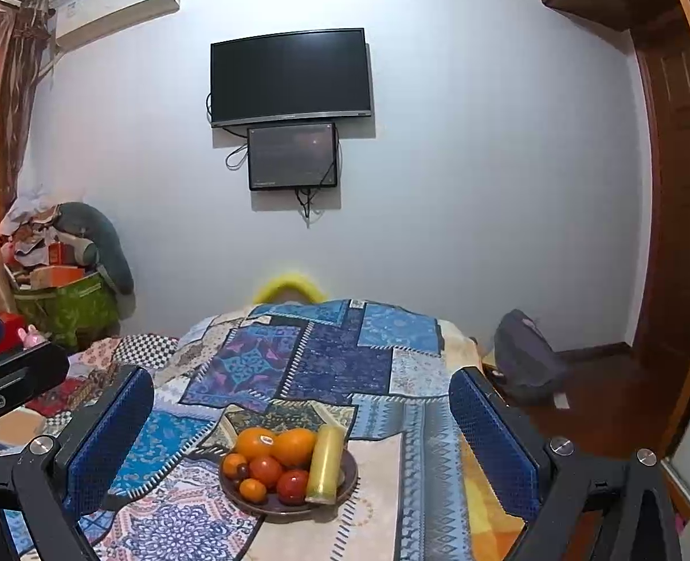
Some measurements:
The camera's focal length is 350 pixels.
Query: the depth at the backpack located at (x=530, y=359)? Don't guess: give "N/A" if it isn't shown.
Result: 1.49 m
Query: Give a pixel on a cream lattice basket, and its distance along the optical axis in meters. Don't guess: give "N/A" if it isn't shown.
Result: N/A
